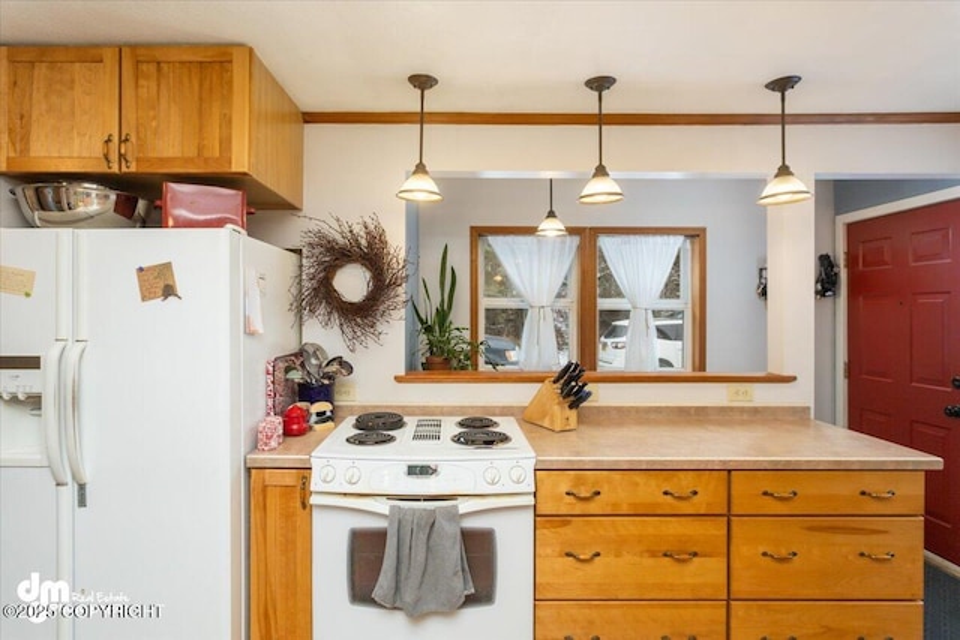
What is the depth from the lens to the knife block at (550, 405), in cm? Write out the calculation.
Edge pixels: (522, 414), (578, 414)
Real size across the view ~ 24.8 cm
Size in the image = 578 - 522 = 56 px
Focal length ~ 470 px
Distance = focal length * real size / size in the image = 470 * 24.8 / 56 = 208.1 cm
